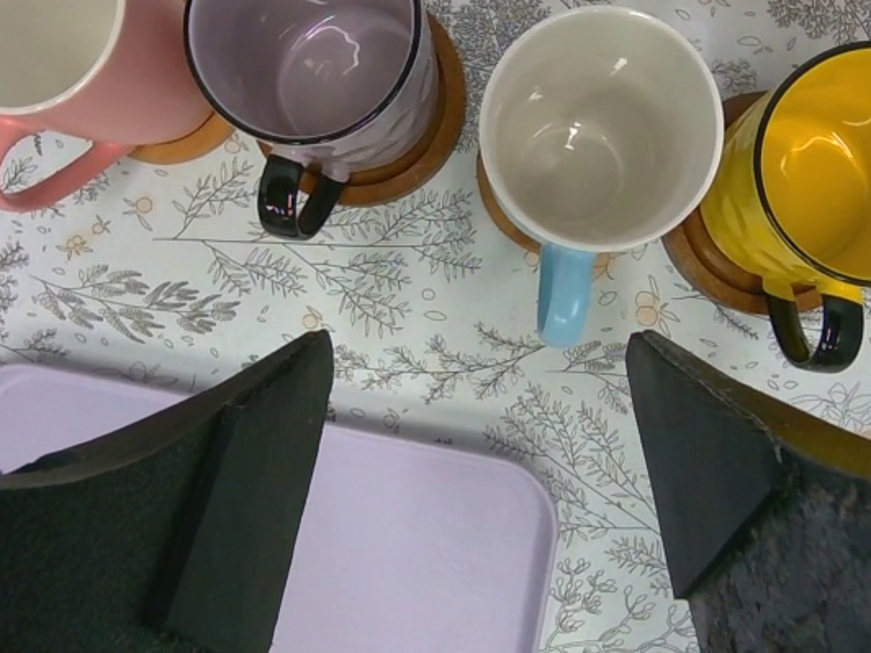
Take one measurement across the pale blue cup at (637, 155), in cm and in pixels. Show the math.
Physical span ≈ 7.8 cm
Edges: (499, 201), (722, 127)
Span in the image = √((722 - 499)² + (201 - 127)²) = 235 px
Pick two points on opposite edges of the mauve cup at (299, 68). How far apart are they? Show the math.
Physical span ≈ 8.3 cm
Edges: (216, 107), (423, 13)
Span in the image = √((423 - 216)² + (107 - 13)²) = 227 px
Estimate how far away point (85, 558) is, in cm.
5.9
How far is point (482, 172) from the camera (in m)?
0.319
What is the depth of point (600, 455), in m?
0.319
